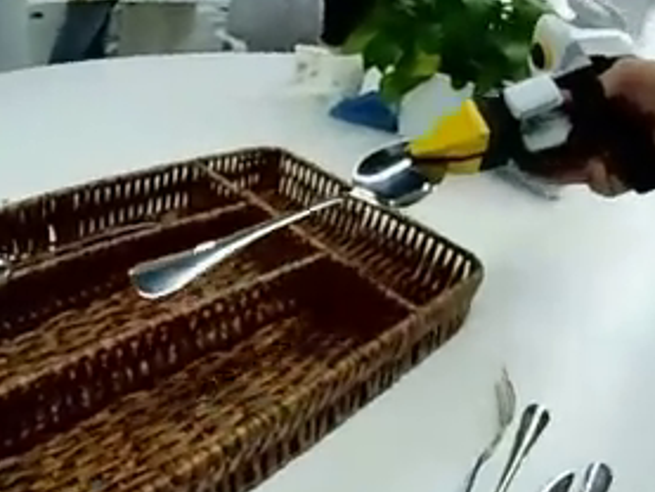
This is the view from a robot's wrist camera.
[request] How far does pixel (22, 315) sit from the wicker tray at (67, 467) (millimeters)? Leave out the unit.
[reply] 110
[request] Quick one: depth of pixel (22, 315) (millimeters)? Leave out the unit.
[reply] 269
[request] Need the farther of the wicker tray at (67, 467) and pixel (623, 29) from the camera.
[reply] pixel (623, 29)
